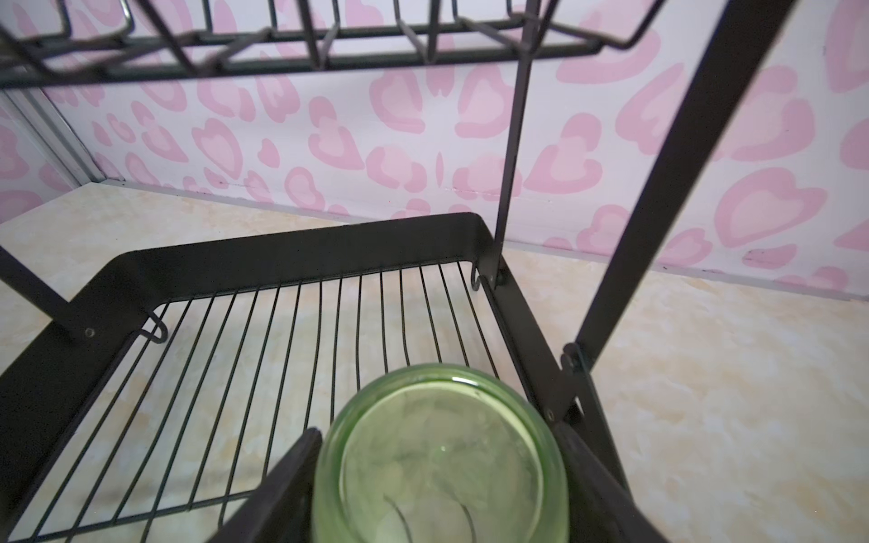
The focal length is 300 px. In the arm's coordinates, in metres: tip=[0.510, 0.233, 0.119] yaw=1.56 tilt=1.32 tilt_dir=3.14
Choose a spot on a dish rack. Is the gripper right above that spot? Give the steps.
Dish rack: pixel (164, 297)
Spot straight below the gripper: (439, 530)
Gap right in the image ≈ -0.225 m
Gap up in the image ≈ 0.138 m
Image right, in the arm's axes = (cos(yaw), sin(yaw)) = (cos(1.56), sin(1.56)) = (0.011, 1.000)
Image up, in the arm's axes = (-sin(yaw), cos(yaw)) = (-1.000, 0.011)
Move = gap right × image right + gap up × image up = -0.225 × (0.011, 1.000) + 0.138 × (-1.000, 0.011) = (-0.140, -0.223) m
Goal = tip + move = (0.510, 0.233) + (-0.140, -0.223) = (0.370, 0.010) m
Distance to move = √((-0.140)² + (-0.223)²) = 0.263 m
Lined up (within 0.02 m)? 0.263 ≥ 0.02, so no
